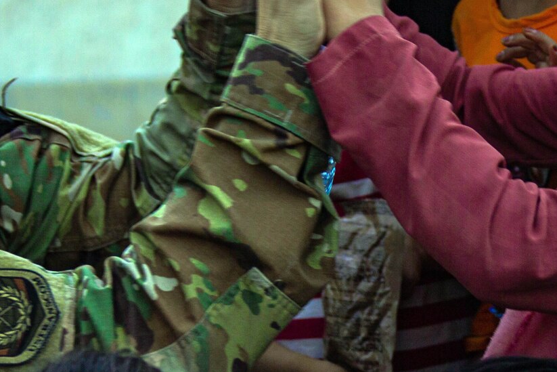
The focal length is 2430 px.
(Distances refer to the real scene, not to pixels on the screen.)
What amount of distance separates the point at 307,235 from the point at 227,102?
202 mm

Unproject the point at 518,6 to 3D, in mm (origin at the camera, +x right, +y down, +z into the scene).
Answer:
(504, -376, 5081)

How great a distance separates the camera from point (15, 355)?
9.82ft

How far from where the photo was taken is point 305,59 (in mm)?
3214

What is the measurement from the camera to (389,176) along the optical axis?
306 centimetres

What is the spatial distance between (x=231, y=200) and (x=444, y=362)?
183cm

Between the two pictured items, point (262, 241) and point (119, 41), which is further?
point (119, 41)

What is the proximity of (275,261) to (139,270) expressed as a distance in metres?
0.17

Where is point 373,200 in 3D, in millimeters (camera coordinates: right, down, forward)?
(183, 27, 4698)

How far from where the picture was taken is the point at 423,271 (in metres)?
4.76

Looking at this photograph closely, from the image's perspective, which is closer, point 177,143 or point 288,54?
point 288,54

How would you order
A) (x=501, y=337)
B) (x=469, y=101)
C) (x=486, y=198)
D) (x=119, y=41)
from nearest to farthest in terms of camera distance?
(x=486, y=198), (x=501, y=337), (x=469, y=101), (x=119, y=41)

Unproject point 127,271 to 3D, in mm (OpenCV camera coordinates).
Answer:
(-192, 109, 3105)

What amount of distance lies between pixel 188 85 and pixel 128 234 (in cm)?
27

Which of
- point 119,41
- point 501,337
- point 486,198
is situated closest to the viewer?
point 486,198

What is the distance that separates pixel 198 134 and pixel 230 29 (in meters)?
0.67

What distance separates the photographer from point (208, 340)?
3.06 meters

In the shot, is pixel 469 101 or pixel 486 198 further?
pixel 469 101

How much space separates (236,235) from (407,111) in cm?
27

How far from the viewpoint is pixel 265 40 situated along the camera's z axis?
3.22 meters

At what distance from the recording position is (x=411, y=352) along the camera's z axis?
4811 millimetres

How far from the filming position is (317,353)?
4.77 meters

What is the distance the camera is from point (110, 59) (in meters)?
12.6
